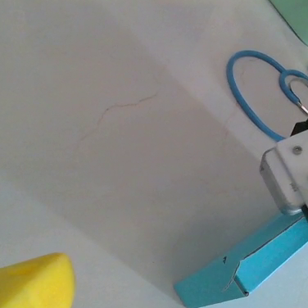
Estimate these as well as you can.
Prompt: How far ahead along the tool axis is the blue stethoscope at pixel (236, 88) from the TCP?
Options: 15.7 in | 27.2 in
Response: 15.7 in

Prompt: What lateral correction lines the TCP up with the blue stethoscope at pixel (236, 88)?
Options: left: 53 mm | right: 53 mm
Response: right: 53 mm

